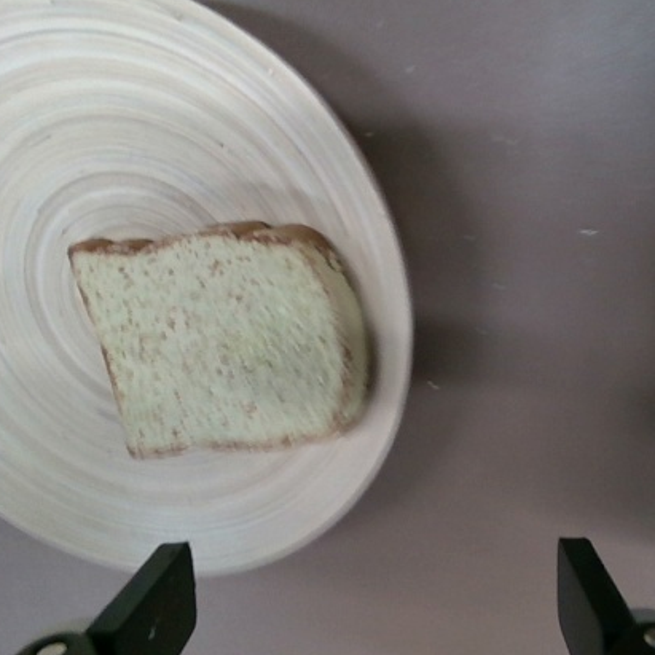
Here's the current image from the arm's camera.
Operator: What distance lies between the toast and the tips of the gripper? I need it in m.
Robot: 0.165 meters
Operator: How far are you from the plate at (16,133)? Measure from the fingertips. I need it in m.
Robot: 0.268 meters
